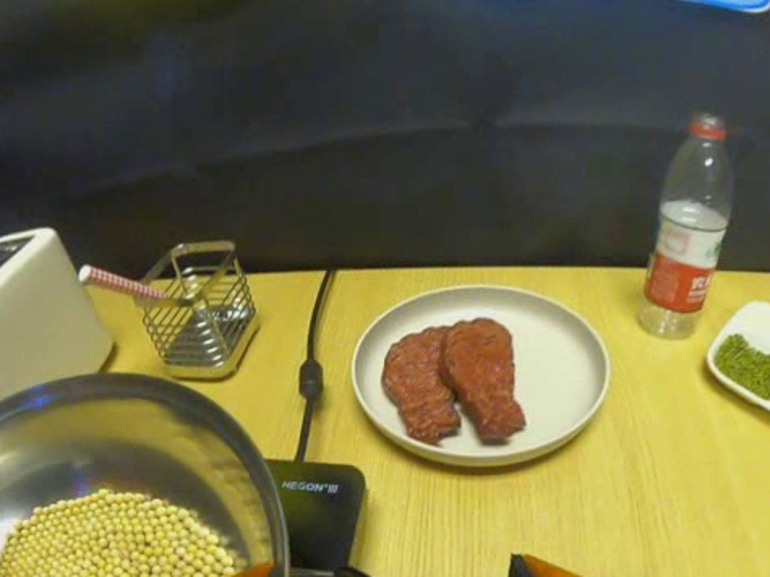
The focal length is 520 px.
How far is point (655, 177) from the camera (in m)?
0.470
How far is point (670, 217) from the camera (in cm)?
38.0
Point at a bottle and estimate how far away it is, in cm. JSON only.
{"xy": [699, 170], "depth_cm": 34.3}
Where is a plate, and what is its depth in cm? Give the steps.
Position in the image: (563, 360)
Edges: (352, 376), (608, 376)
Apparent size = 608 - 352 = 256 px
True size ≈ 21.1 cm
Depth = focal length × true size / apparent size = 520 × 21.1 / 256 = 42.9 cm
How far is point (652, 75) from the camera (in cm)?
39.1
